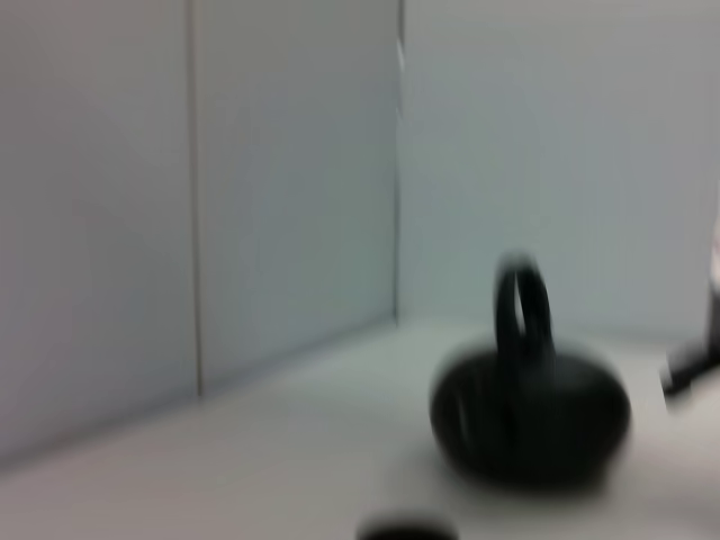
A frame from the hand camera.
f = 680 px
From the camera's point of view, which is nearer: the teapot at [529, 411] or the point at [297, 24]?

The teapot at [529, 411] is in front.

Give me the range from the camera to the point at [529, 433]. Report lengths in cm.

The depth is 41.3 cm.

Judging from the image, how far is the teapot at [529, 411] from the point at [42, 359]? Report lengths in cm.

Roughly 35.3 cm in a straight line.

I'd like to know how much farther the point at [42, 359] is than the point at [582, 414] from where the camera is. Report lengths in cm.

by 10.3 cm

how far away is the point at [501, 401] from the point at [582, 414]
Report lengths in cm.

Close to 4.8 cm.

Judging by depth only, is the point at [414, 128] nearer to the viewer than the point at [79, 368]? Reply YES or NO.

NO

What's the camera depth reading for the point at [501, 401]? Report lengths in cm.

Its depth is about 41.8 cm.

